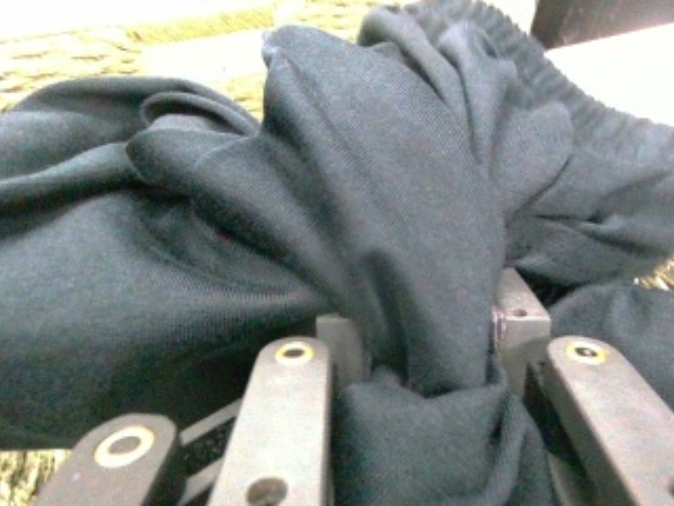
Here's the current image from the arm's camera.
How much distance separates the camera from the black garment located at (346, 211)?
7.5 cm
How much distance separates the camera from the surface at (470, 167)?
8.0 cm
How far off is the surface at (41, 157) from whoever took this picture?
10.9 cm
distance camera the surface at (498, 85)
9.2 cm
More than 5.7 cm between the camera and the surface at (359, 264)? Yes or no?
Yes
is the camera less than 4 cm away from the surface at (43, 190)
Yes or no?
No
